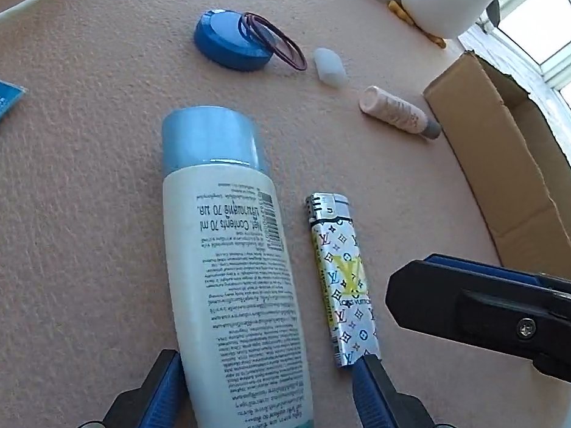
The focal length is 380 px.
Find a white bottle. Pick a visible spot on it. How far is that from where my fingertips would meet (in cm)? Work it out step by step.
Where the fingertips would meet: pixel (270, 357), depth ≈ 13.1 cm
White bottle: pixel (235, 296), depth ≈ 11.5 cm
Forward = object depth − fingertip depth = 11.5 − 13.1 = -1.6 cm
Right of the fingertips ≈ -1.1 cm
Down from the fingertips ≈ -2.4 cm
Distance = √(forward² + right² + down²) = √((-1.6)² + (-1.1)² + (-2.4)²) = 3.1 cm
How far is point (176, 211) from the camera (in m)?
0.119
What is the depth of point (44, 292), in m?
0.112
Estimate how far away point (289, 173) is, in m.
0.183
